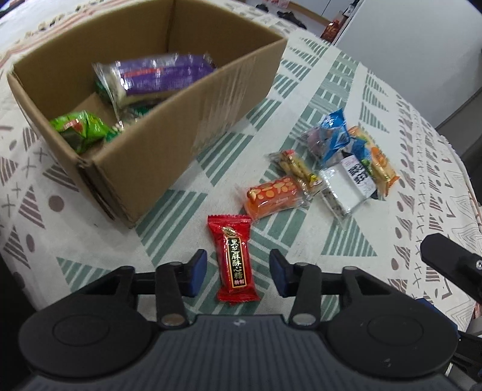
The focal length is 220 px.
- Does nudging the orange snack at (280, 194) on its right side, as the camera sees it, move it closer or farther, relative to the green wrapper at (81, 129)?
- Closer
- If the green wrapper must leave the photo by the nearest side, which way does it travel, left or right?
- Left
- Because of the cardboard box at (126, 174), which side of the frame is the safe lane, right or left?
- Right
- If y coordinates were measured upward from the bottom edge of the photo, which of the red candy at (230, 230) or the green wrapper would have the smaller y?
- The red candy
